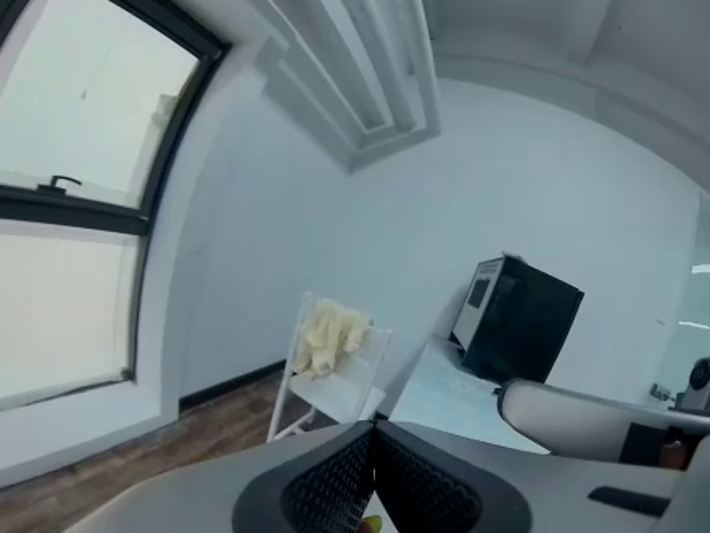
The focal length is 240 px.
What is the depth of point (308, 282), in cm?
171.8
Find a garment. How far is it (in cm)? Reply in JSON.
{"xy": [335, 330], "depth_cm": 78.3}
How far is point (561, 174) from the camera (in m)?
1.183
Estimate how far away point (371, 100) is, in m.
1.314
